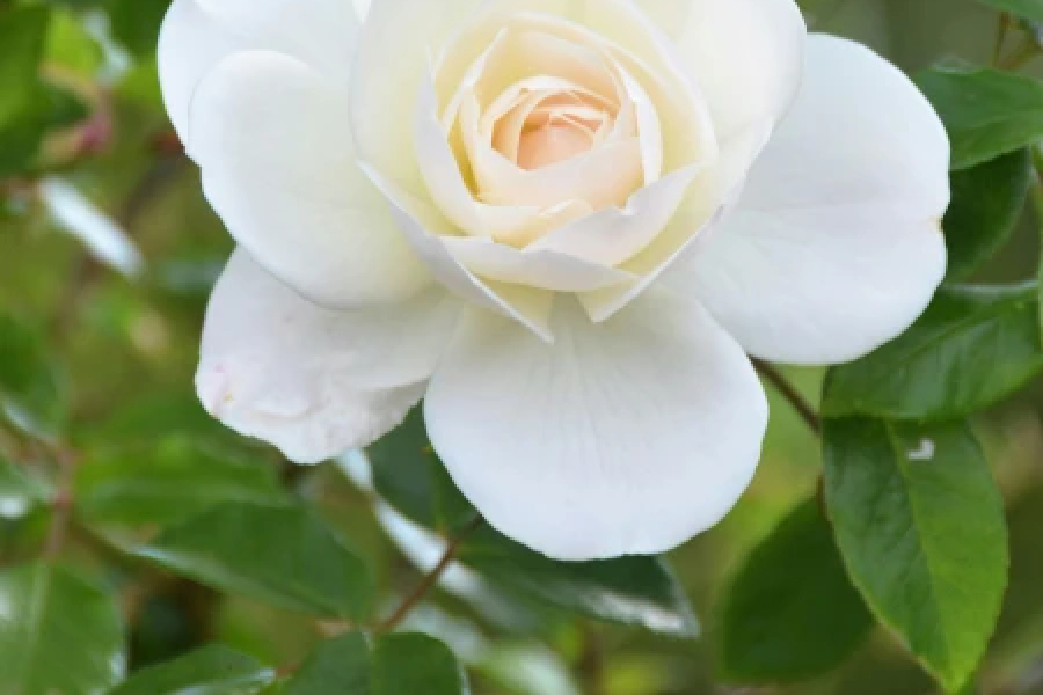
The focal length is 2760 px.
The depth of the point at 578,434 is 27.3 centimeters.
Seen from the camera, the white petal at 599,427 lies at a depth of 27.4 centimeters.
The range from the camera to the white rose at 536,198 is 27.3 centimeters.
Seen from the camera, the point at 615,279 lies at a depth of 26.9 centimeters.
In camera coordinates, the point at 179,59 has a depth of 28.3 centimeters.
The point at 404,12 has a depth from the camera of 27.7 centimeters.
